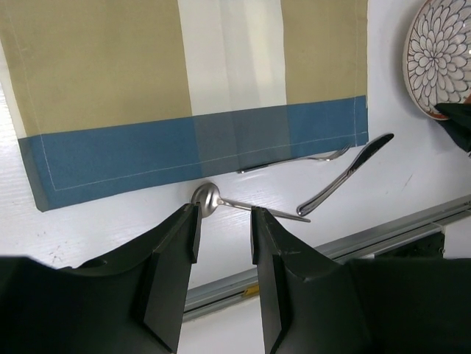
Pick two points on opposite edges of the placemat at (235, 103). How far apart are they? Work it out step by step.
Actual size ~ 47.1 cm
Endpoints: (8, 105), (365, 103)
Size in the image = sqrt((365 - 8)**2 + (105 - 103)**2) = 357 px
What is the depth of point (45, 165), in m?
0.308
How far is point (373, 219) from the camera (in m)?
0.528
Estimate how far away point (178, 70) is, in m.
0.341
